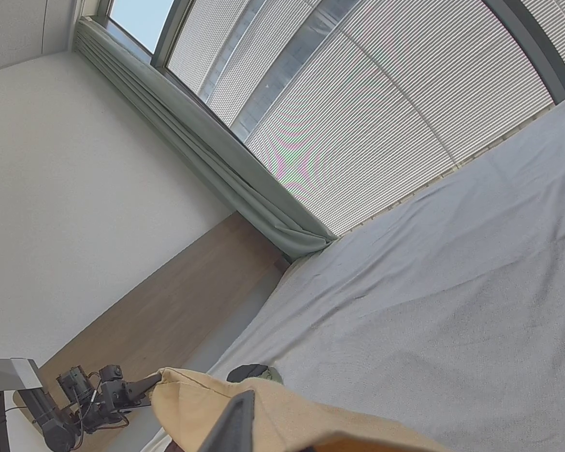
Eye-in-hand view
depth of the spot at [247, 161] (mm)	1305
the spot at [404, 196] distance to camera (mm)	1196
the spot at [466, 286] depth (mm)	401
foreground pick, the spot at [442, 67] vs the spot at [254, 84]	spot at [442, 67]
